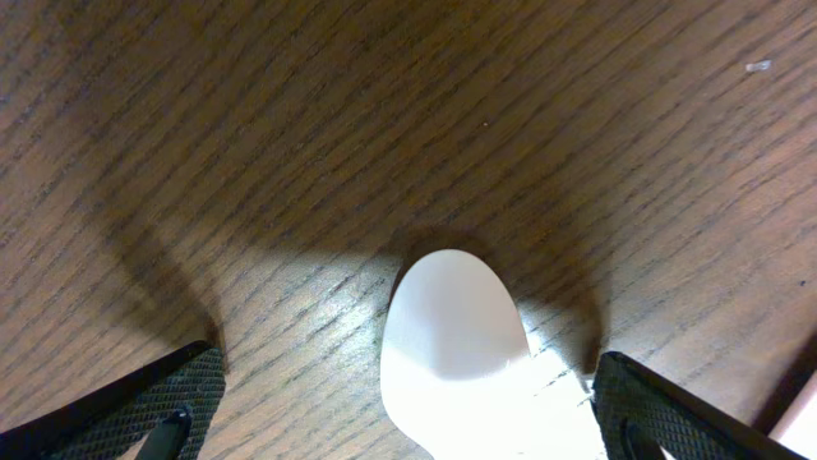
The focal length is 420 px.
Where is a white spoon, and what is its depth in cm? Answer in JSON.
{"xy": [455, 358], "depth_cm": 9.1}
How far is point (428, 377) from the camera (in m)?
0.093
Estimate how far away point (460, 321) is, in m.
0.089
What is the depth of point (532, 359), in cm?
9.8
